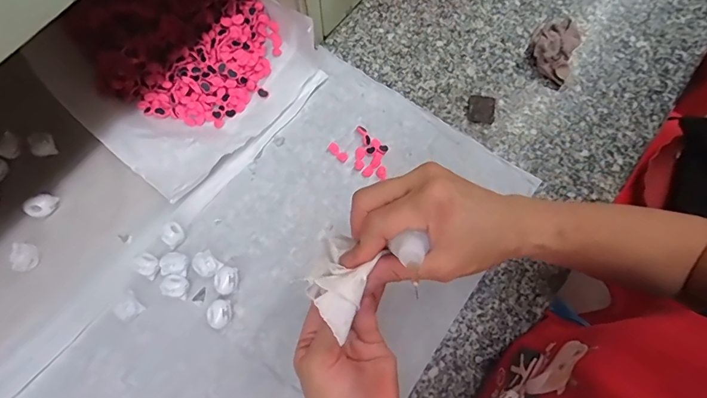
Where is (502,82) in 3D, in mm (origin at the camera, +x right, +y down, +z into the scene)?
(170, -132, 476)

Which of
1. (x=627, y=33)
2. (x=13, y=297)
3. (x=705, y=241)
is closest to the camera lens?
(x=705, y=241)

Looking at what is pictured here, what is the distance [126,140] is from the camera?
412mm

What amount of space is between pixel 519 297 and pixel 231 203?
30.4 centimetres

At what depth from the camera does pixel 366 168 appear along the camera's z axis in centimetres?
44.2

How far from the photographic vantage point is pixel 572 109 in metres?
0.47

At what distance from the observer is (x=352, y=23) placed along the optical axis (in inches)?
19.43

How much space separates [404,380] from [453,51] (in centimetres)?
36.1

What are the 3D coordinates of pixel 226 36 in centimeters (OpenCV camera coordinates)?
(-13.2, -16.9, 43.4)

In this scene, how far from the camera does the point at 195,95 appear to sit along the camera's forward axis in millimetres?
427

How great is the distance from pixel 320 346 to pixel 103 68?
1.193 ft

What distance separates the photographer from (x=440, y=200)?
246 millimetres

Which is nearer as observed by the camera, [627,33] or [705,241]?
[705,241]

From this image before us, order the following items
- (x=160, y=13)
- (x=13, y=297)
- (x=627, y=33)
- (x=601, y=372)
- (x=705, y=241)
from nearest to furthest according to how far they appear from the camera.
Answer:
(x=601, y=372), (x=705, y=241), (x=13, y=297), (x=160, y=13), (x=627, y=33)

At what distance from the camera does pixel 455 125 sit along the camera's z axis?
0.46 m

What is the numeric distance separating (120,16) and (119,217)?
0.21 meters

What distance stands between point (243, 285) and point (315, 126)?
0.18 meters

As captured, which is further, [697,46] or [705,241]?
[697,46]

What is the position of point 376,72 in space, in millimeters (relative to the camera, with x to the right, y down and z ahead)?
(26, -144, 477)

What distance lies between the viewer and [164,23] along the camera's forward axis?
448 millimetres

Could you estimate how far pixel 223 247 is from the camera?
1.368 feet

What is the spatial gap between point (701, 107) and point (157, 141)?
1635 millimetres

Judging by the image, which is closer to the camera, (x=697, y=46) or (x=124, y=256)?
(x=124, y=256)
